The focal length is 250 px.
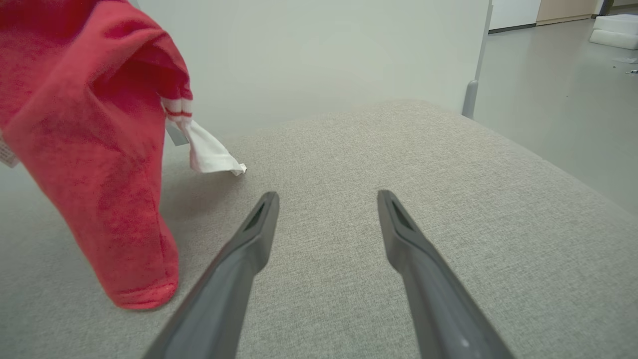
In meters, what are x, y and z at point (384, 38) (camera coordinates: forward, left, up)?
(0.720, -0.193, 0.411)

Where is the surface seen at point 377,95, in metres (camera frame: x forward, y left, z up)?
(0.808, -0.194, 0.271)

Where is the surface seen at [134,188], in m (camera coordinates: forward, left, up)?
(0.161, 0.122, -0.007)

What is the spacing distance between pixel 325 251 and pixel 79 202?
0.173 m

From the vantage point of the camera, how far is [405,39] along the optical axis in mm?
736

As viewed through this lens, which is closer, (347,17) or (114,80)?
(114,80)

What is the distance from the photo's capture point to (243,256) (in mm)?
76

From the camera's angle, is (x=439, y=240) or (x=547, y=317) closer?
(x=547, y=317)

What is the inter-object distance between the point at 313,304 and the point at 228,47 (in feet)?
2.224

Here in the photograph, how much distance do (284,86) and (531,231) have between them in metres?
0.674

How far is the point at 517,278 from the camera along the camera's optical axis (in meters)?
0.174

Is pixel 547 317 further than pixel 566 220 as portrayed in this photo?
No

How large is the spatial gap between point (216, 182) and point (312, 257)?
0.169m

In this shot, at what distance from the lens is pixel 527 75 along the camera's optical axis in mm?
2026

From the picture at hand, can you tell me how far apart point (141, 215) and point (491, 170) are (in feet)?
1.087

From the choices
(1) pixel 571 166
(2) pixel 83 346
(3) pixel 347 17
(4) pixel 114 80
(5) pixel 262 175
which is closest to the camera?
(4) pixel 114 80

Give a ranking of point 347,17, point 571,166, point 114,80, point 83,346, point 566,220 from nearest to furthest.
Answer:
point 114,80
point 83,346
point 566,220
point 347,17
point 571,166

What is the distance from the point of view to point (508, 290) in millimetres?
169

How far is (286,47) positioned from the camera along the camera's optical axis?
0.673 m

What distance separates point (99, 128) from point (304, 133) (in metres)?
0.282

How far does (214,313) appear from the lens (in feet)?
0.190

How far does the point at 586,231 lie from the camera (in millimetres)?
192

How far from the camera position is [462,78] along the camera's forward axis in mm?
850
